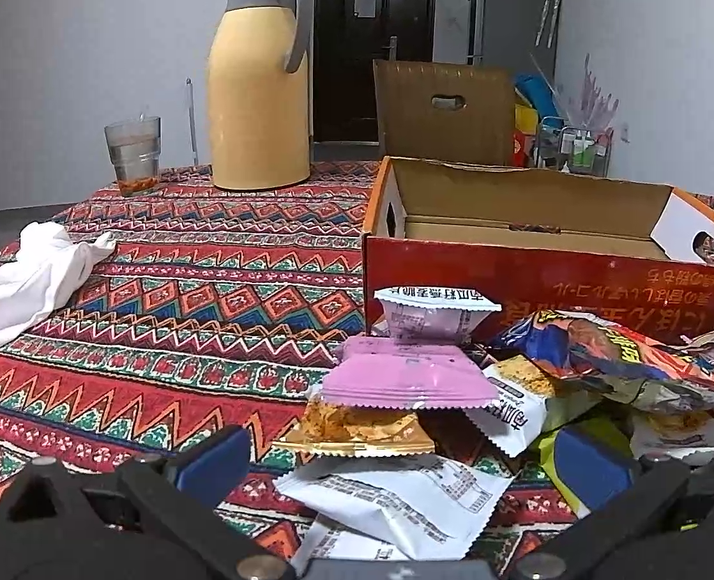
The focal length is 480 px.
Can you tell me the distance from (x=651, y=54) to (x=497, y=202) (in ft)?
5.209

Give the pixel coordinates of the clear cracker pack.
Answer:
[357, 428]

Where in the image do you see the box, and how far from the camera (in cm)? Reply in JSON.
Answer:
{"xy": [571, 267], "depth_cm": 26.2}

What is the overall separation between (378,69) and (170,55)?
194.3 centimetres

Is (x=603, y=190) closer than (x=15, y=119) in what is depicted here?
Yes

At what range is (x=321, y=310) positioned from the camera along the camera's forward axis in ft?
1.098

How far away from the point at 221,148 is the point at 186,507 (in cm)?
59.1

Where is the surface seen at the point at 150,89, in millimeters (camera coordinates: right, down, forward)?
(-1275, -1219, 2535)

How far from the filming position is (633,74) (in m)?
1.589

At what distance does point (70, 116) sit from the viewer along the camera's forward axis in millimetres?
2624

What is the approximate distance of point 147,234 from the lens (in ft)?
1.566

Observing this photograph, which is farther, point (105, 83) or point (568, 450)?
point (105, 83)

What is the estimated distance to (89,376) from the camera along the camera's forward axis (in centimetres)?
26.6

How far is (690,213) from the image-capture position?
395 millimetres

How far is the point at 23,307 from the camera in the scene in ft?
1.042

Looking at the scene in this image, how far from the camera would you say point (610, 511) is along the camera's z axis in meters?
0.066

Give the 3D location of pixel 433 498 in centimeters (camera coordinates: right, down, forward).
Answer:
(2.7, 7.7, 16.3)

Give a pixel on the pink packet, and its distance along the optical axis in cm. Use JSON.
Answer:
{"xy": [410, 377], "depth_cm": 20.3}

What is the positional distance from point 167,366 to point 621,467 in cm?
25.6

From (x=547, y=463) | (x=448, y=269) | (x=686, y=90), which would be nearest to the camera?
(x=547, y=463)
